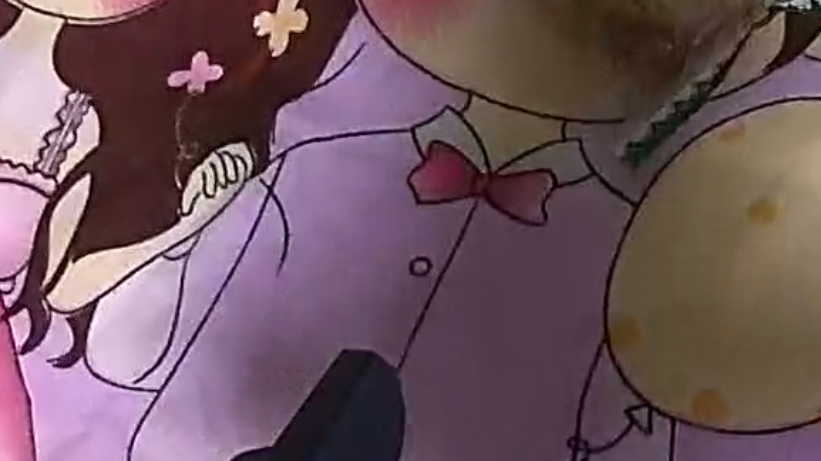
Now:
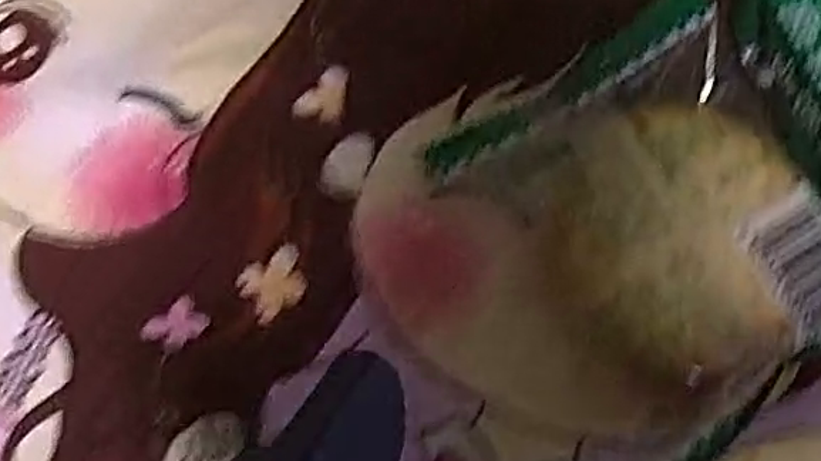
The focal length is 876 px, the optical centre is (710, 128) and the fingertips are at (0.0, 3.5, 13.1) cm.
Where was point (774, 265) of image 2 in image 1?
out of view
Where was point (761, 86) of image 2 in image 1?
out of view
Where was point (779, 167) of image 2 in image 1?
out of view
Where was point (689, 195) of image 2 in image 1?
out of view
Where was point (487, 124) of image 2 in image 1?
out of view
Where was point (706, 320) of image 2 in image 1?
out of view
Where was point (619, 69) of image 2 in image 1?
out of view
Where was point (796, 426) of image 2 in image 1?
[782, 97]
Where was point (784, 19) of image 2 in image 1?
out of view
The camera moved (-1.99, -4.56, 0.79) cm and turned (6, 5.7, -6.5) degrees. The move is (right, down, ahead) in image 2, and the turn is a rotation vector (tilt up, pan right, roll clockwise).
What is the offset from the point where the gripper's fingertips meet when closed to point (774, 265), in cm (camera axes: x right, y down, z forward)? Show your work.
In image 1: out of view, so can't triangulate
Depth ≈ 15.8 cm
Right of the camera = (x − centre x) × depth / focal length = (774 − 710) × 15.8 / 876 = 1.2 cm
Down from the camera = (y − centre y) × depth / focal length = (265 − 128) × 15.8 / 876 = 2.5 cm
From the fingertips = (right, down, depth) − fingertips = (1.2, 2.5, 15.8) − (0.0, 3.5, 13.1) = (1.2, -1.0, 2.7) cm
Between the fingers? no
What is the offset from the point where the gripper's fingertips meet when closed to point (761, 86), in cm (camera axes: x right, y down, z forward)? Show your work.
In image 1: out of view, so can't triangulate
Depth ≈ 18.0 cm
Right of the camera = (x − centre x) × depth / focal length = (761 − 710) × 18.0 / 876 = 1.0 cm
Down from the camera = (y − centre y) × depth / focal length = (86 − 128) × 18.0 / 876 = -0.9 cm
From the fingertips = (right, down, depth) − fingertips = (1.0, -0.9, 18.0) − (0.0, 3.5, 13.1) = (1.0, -4.4, 4.9) cm
Between the fingers? no
